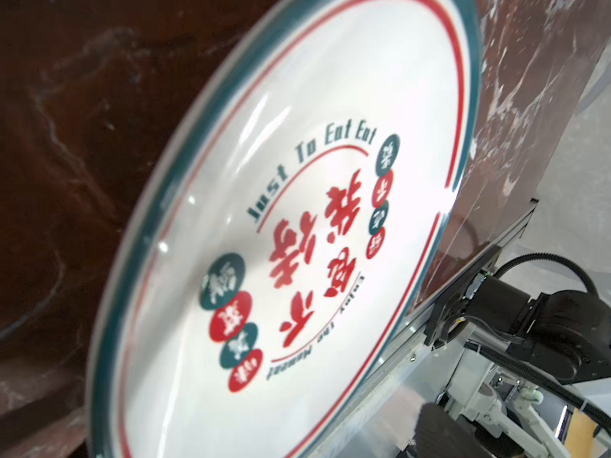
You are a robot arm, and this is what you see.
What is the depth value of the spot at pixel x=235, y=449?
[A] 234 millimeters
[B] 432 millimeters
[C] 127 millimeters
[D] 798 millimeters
[C] 127 millimeters
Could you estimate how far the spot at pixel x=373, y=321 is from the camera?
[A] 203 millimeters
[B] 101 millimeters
[A] 203 millimeters
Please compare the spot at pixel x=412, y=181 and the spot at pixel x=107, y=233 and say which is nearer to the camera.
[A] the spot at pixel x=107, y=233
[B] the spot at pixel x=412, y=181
[A] the spot at pixel x=107, y=233
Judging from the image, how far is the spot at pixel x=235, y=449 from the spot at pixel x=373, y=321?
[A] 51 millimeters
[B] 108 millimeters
[B] 108 millimeters
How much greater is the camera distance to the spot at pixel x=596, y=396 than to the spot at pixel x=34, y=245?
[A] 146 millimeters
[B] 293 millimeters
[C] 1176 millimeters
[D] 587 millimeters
[B] 293 millimeters
